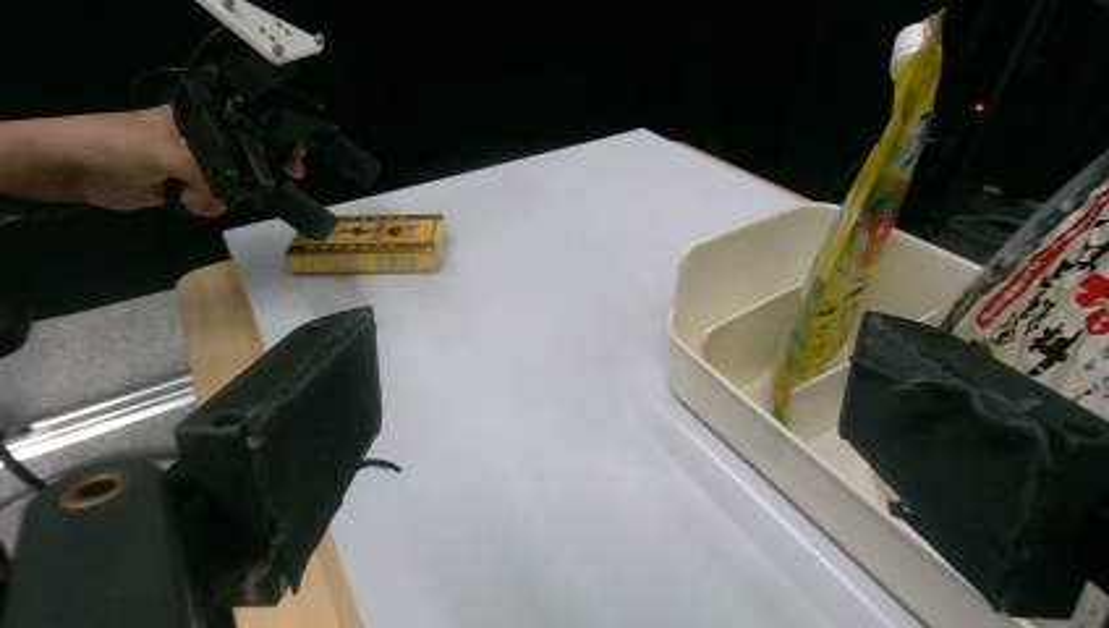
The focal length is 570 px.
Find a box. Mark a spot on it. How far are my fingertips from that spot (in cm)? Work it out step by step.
Where the fingertips would meet: pixel (598, 346), depth ≈ 11.2 cm
Box: pixel (364, 244), depth ≈ 46.0 cm
Forward = object depth - fingertip depth = 46.0 - 11.2 = 34.8 cm
Right of the fingertips ≈ -16.1 cm
Down from the fingertips ≈ -6.2 cm
Straight-line distance = √(forward² + right² + down²) = √(34.8² + (-16.1)² + (-6.2)²) = 38.8 cm
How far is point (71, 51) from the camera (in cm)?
92.9
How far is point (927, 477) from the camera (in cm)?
7.6
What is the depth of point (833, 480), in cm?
24.9
